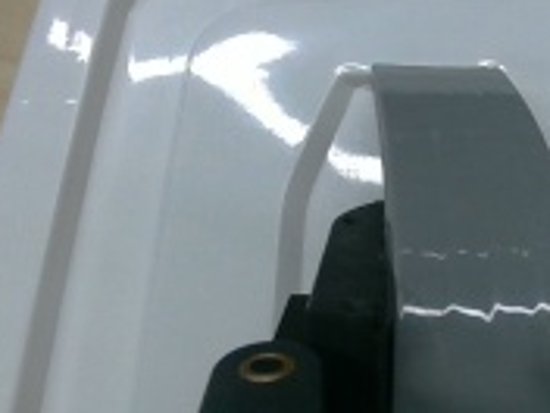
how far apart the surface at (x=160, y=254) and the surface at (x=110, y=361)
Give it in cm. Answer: Somewhere around 2.2 centimetres.
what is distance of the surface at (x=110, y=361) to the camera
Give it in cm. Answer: Close to 12.2 centimetres.
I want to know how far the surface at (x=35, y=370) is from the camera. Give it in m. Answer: Depth: 0.117 metres.
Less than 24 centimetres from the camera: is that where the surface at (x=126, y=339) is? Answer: yes
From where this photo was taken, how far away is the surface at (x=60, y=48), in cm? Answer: The camera is 16.0 centimetres from the surface at (x=60, y=48).
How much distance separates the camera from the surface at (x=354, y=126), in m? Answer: It's 0.139 metres away.
